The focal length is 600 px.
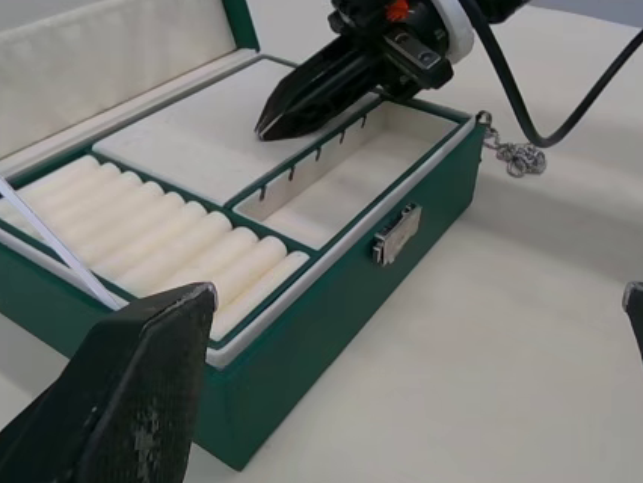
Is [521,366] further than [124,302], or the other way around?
[521,366]

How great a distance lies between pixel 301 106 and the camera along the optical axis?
325 millimetres

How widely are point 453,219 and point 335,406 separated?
14.4 centimetres

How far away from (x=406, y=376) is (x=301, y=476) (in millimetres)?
66

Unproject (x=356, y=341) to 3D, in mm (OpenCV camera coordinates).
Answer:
(17, 48, 281)

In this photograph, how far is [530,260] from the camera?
0.33 meters

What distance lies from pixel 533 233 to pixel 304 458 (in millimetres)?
195

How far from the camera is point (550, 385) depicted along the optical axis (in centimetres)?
26.1

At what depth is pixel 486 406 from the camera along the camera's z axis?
25.3cm

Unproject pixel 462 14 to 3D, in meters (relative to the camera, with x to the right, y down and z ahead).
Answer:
(0.070, -0.113, 0.288)

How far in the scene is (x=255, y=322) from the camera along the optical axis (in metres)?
0.20

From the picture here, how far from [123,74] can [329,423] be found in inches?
9.28

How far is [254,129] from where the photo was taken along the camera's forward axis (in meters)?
0.34

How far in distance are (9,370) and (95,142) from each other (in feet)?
0.41

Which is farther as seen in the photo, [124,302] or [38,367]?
[38,367]

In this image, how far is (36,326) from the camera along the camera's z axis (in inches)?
10.78

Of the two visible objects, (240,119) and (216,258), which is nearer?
(216,258)

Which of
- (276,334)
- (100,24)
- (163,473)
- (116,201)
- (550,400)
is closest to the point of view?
(163,473)

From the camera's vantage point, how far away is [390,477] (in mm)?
227

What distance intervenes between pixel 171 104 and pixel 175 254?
0.411 ft

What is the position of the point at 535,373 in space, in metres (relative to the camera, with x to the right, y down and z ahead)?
(0.099, 0.061, 0.266)

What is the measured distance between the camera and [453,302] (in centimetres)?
30.2

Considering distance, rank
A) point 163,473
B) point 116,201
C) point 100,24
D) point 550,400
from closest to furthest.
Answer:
point 163,473
point 550,400
point 116,201
point 100,24
